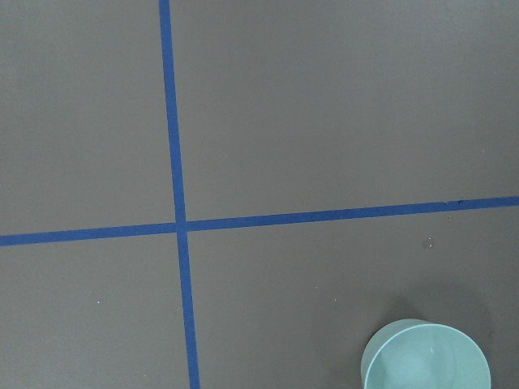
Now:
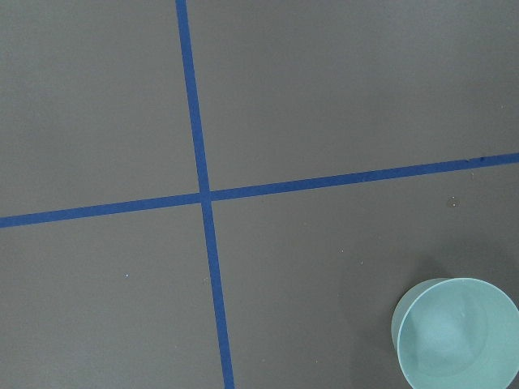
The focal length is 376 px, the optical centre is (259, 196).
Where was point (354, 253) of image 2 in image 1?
[328, 290]
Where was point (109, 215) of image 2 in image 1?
[83, 241]
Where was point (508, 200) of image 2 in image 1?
[484, 244]
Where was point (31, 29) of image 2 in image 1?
[11, 48]
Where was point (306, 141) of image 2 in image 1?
[285, 176]
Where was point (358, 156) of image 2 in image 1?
[337, 194]
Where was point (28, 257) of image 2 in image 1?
out of view
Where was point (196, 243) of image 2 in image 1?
[170, 273]
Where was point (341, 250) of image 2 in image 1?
[316, 287]
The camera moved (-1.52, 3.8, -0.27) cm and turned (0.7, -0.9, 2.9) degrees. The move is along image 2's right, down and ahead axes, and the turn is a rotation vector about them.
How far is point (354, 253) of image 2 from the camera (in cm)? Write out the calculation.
In image 1: (328, 290)
Lens distortion: small
Without the rotation = (328, 290) rotated by (-0.7, 0.9, -2.9) degrees = (339, 291)
Parallax in y = 291 − 253 = 38 px
Pixels from centre = 291 − 196 = 95 px
Depth = (focal length × move down − pixels from centre × move ahead) ÷ parallax = (376 × 3.8 − 95 × (-0.27)) ÷ 38 = (1428.8 − (-25.65)) ÷ 38 = 1454.45 ÷ 38 = 38.3 cm
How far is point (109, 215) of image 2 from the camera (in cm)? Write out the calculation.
In image 1: (83, 241)
Lens distortion: small
Without the rotation = (83, 241) rotated by (-0.7, 0.9, -2.9) degrees = (92, 254)
Parallax in y = 254 − 215 = 39 px
Pixels from centre = 254 − 196 = 58 px
Depth = (focal length × move down − pixels from centre × move ahead) ÷ parallax = (376 × 3.8 − 58 × (-0.27)) ÷ 39 = (1428.8 − (-15.66)) ÷ 39 = 1444.46 ÷ 39 = 37.0 cm
